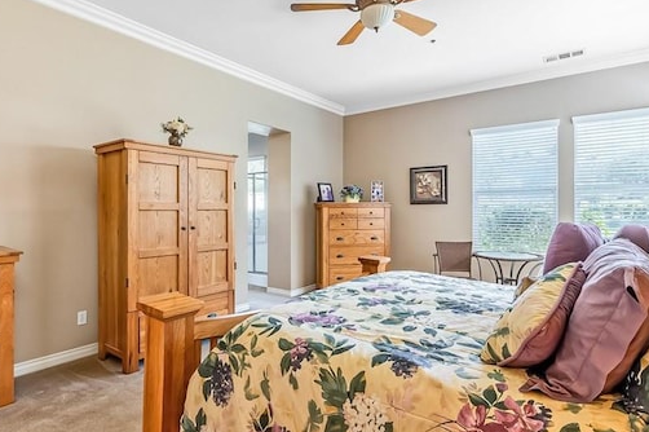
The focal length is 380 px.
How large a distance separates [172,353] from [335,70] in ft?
12.2

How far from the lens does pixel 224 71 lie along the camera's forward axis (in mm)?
4144

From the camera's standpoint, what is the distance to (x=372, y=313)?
1.77 m

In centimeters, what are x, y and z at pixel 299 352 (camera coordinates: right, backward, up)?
(-9, -133, -48)

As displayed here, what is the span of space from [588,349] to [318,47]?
11.3 ft

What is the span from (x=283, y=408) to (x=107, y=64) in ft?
10.5

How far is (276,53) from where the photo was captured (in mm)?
3883

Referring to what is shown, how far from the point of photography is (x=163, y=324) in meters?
1.42

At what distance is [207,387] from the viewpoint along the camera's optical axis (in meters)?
1.43

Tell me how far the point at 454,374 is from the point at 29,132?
3213 mm

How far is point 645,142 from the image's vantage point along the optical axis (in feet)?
13.1

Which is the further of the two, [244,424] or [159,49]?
[159,49]

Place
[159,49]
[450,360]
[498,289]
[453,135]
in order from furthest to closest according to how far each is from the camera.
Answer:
1. [453,135]
2. [159,49]
3. [498,289]
4. [450,360]

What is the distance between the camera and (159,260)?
2.99 meters

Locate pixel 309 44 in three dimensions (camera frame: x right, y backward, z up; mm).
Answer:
(-149, -3649, 1660)

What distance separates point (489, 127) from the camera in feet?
15.9

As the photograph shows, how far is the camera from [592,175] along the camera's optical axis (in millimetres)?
4269

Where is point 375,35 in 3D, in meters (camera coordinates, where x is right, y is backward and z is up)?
(0.47, -3.50, 1.67)

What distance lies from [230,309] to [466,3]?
328 centimetres

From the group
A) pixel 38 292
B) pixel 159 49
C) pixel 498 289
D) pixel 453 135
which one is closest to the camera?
pixel 498 289

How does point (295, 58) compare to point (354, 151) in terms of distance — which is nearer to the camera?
point (295, 58)

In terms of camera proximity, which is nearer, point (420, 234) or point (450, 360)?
point (450, 360)

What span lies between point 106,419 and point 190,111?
2.79 meters
